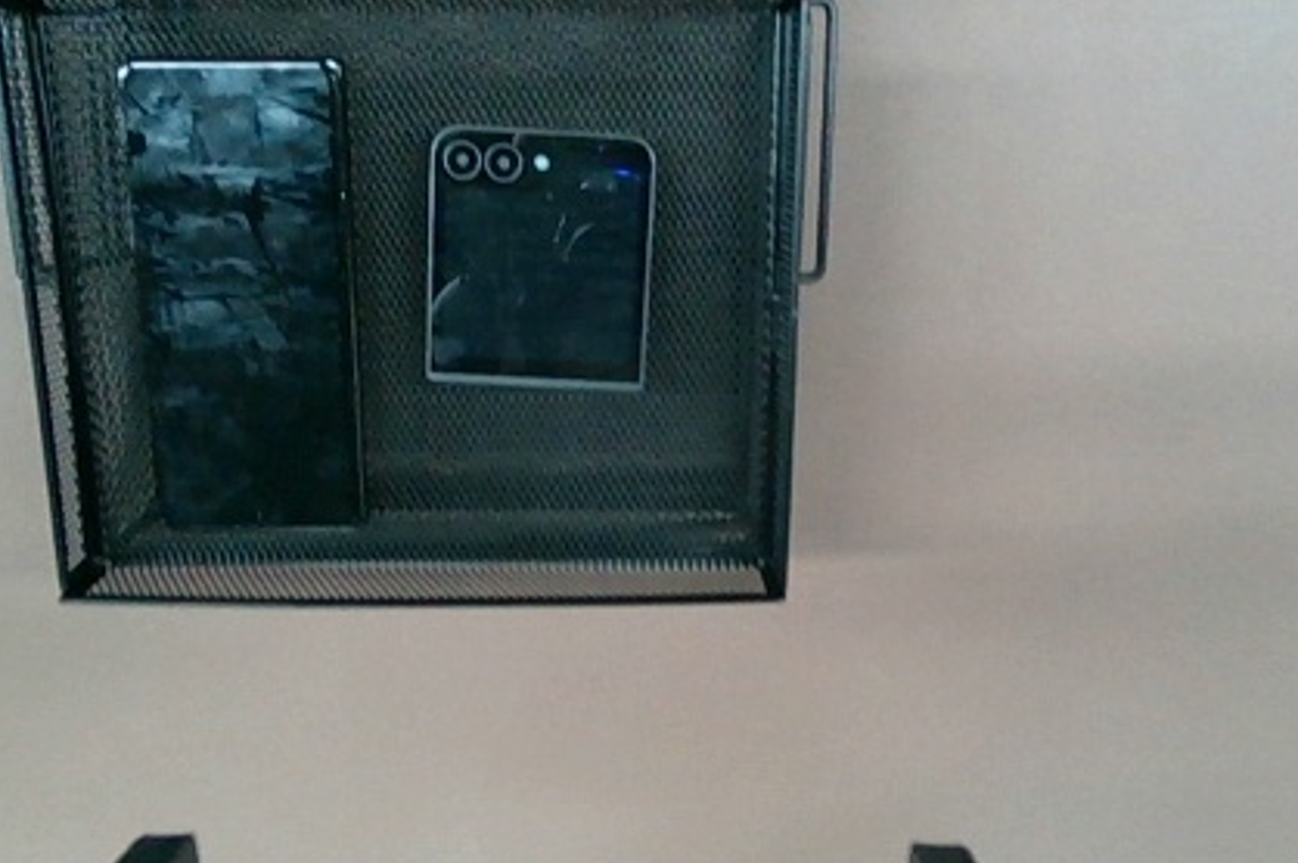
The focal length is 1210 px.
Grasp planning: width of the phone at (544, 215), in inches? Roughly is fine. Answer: approximately 3 inches
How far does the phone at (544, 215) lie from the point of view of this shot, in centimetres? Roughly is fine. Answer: approximately 38 centimetres
